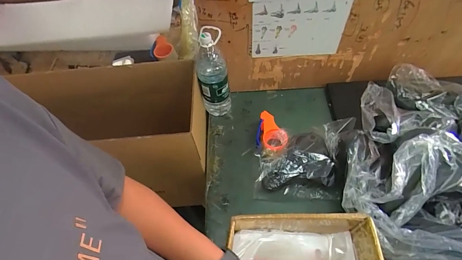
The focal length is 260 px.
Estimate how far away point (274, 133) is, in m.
0.848
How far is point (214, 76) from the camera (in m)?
0.845
